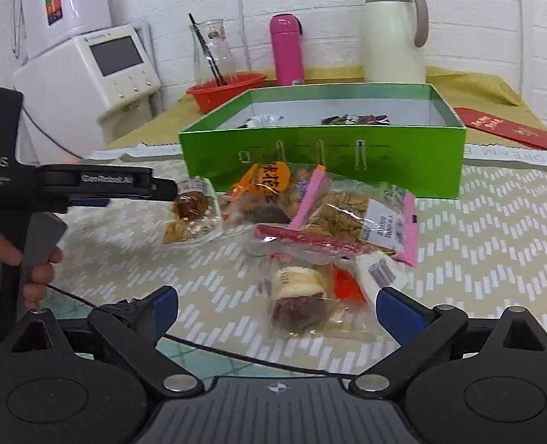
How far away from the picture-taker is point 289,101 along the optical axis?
18.67 inches

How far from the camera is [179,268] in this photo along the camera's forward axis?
0.816 ft

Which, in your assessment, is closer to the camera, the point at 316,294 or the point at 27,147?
the point at 316,294

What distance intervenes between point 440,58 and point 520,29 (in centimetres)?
22.4

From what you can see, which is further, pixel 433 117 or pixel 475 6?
pixel 475 6

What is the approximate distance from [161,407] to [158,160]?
471 millimetres

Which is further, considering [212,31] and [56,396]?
[212,31]

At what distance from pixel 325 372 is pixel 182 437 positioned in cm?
13.0

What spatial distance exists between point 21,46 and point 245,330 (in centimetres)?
115.6

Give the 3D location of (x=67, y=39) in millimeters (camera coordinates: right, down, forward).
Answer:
(-536, -462, 619)

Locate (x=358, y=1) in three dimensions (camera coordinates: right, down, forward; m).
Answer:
(0.188, -0.486, 0.586)

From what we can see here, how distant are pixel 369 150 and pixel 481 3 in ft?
1.937

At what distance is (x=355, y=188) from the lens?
245 millimetres

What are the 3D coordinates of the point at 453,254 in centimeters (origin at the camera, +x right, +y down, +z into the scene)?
(13.1, 2.5, 21.3)

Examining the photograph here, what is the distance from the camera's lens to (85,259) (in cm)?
27.6

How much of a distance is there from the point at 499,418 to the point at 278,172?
0.242 m

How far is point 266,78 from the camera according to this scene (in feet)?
2.410

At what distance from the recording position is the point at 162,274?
245 mm

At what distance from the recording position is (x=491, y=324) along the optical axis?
7.7 cm

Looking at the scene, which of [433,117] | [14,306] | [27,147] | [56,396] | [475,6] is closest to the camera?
[56,396]

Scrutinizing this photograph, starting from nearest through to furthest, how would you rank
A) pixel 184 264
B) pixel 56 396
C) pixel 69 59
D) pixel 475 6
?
pixel 56 396, pixel 184 264, pixel 475 6, pixel 69 59

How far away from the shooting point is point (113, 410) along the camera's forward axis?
4.5 cm

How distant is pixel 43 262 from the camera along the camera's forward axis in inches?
7.82
